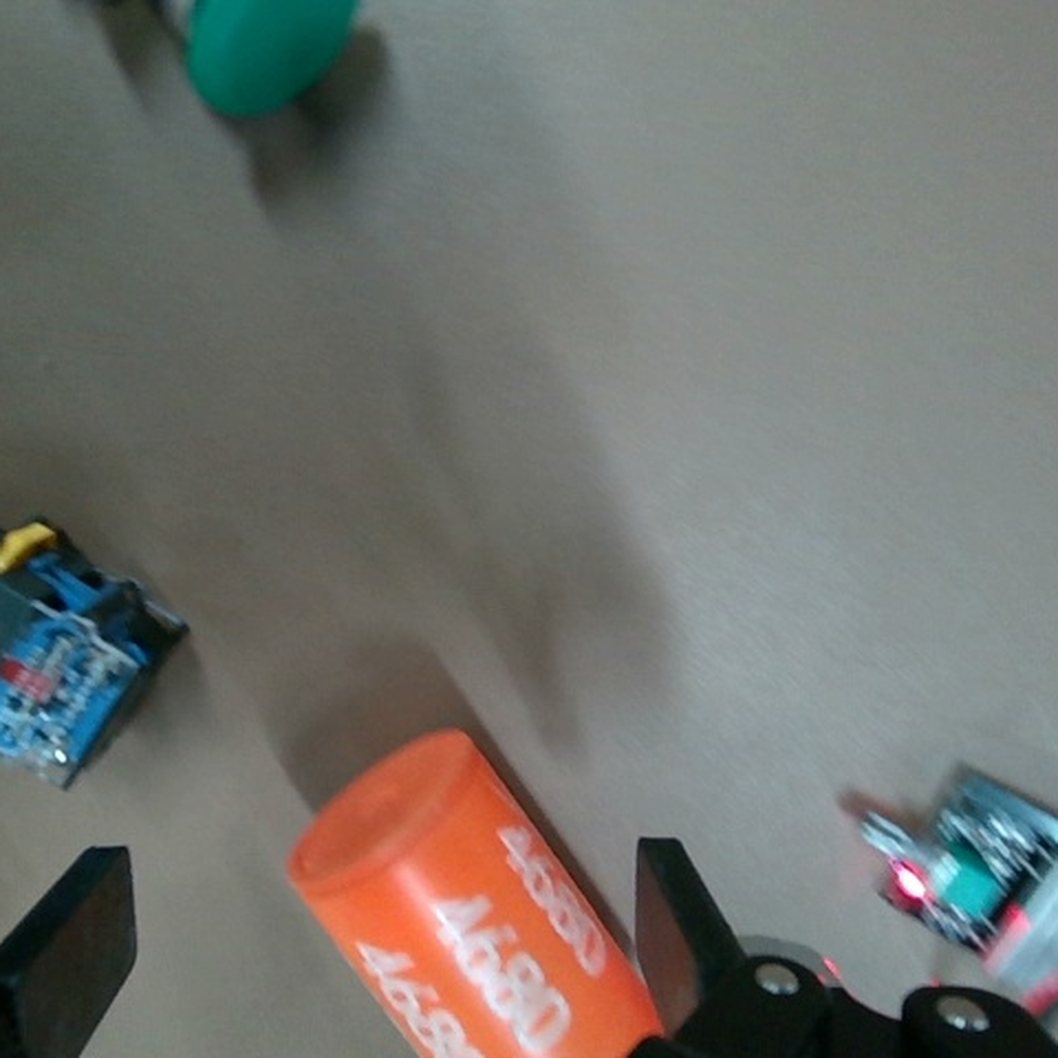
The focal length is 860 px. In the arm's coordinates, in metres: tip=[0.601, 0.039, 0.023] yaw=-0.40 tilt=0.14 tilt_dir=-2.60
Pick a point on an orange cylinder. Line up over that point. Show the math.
Orange cylinder: pixel (492, 902)
Going straight down, the gripper lands at: (390, 861)
Error right in the picture ≈ 0.020 m
Error up in the picture ≈ -0.006 m
Picture right, in the arm's axes = (cos(yaw), sin(yaw)) = (cos(-0.40), sin(-0.40)) = (0.921, -0.389)
Picture up, in the arm's axes = (-sin(yaw), cos(yaw)) = (0.389, 0.921)
Move = error right × picture right + error up × picture up = 0.020 × (0.921, -0.389) + (-0.006) × (0.389, 0.921) = (0.016, -0.013) m
Target = tip + move = (0.601, 0.039) + (0.016, -0.013) = (0.617, 0.026) m
Distance to move = √(0.016² + (-0.013)²) = 0.021 m
Already lined up (within 0.02 m)? 0.021 ≥ 0.02, so no
